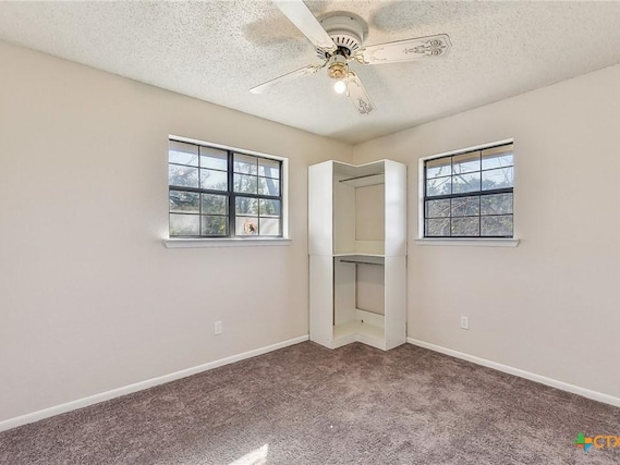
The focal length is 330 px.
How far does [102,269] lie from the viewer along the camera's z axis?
8.44ft

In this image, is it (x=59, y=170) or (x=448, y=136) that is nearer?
(x=59, y=170)

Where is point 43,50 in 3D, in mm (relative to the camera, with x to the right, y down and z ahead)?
(-1848, -1262, 2312)

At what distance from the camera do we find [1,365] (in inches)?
86.9

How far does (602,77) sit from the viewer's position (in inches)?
95.8

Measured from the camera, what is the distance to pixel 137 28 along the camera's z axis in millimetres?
2056

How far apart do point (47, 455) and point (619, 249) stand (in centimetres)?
402

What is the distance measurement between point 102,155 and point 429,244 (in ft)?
10.5

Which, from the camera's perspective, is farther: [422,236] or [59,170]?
[422,236]

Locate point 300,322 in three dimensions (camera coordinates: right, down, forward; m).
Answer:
(-0.11, 1.07, 3.87)

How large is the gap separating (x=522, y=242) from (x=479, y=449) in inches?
70.0

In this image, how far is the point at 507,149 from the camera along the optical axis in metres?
3.11

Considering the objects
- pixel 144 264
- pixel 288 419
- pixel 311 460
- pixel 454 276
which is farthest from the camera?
pixel 454 276

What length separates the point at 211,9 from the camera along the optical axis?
1860 mm

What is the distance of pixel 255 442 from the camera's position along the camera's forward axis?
203 cm

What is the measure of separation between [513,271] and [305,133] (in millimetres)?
2665

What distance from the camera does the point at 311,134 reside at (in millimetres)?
4001

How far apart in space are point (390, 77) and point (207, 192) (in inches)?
76.9

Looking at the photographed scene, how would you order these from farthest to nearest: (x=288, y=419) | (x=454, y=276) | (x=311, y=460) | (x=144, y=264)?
(x=454, y=276) > (x=144, y=264) > (x=288, y=419) > (x=311, y=460)

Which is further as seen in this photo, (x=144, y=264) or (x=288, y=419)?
(x=144, y=264)

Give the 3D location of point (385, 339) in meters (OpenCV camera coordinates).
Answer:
(0.83, 1.17, 3.55)

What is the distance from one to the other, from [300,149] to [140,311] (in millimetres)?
2385

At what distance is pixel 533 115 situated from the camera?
2.81 m
